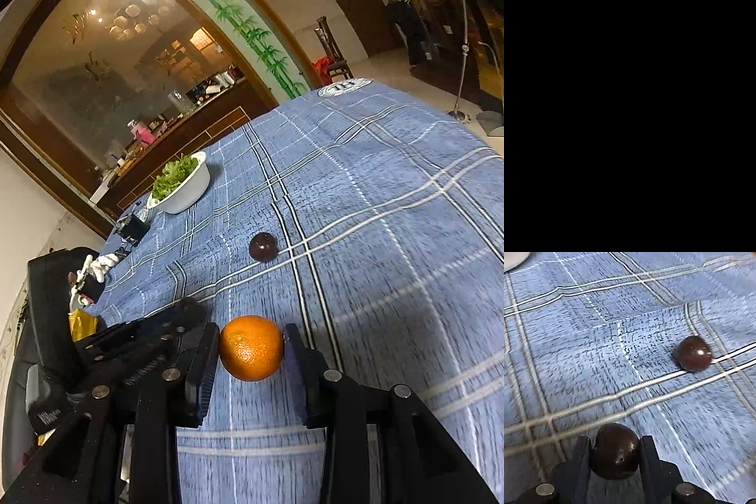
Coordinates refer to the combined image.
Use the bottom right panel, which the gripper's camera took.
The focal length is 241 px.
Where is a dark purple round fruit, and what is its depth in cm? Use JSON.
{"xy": [615, 456], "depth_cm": 10.9}
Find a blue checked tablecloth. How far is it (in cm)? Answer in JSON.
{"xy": [577, 320], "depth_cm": 20.3}
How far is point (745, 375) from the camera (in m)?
0.182
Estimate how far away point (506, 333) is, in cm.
19.3
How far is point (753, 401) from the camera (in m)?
0.167
